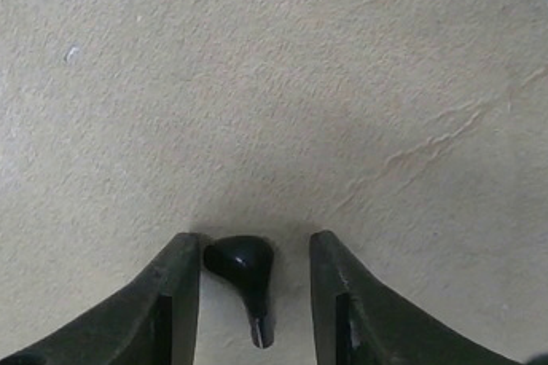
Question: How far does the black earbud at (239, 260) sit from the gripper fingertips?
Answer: 0.5 centimetres

